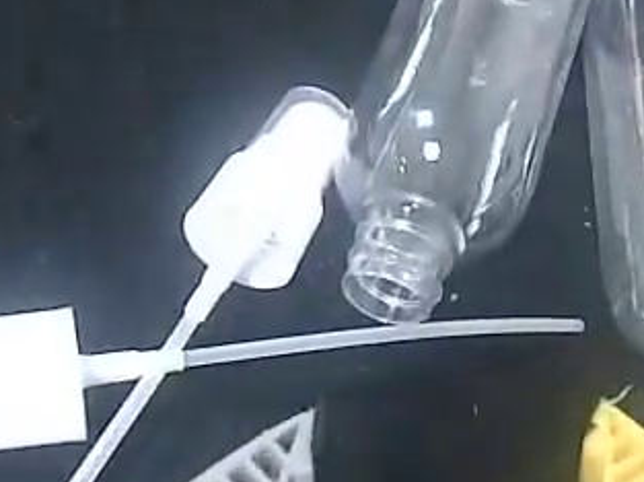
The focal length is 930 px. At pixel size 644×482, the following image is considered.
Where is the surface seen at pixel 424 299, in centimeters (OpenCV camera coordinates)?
(1.9, 1.1, 17.1)

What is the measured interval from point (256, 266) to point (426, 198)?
0.04m

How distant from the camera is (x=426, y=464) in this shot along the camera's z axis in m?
0.19

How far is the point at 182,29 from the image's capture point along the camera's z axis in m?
0.23

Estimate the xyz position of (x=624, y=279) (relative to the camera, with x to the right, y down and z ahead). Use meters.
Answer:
(0.062, 0.008, 0.188)

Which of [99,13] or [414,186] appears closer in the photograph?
[414,186]

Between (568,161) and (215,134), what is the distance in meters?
0.09

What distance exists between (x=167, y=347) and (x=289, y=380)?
25 millimetres

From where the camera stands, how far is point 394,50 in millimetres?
203

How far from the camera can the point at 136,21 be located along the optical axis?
23.1cm

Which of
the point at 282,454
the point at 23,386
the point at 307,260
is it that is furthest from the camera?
the point at 307,260

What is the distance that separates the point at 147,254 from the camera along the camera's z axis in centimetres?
20.0

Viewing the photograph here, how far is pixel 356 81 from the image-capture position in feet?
0.77

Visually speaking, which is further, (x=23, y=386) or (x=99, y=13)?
(x=99, y=13)

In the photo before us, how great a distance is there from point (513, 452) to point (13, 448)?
9.8 centimetres

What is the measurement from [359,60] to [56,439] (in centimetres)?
11.9

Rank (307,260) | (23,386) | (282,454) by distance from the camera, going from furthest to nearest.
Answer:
1. (307,260)
2. (23,386)
3. (282,454)

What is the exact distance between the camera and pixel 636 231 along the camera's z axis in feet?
0.62

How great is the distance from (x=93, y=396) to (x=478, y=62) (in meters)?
0.10

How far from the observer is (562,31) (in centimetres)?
20.9

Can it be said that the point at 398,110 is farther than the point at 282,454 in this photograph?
Yes

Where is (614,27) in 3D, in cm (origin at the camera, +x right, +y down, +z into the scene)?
(6.5, -4.8, 20.8)

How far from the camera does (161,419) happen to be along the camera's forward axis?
0.18m
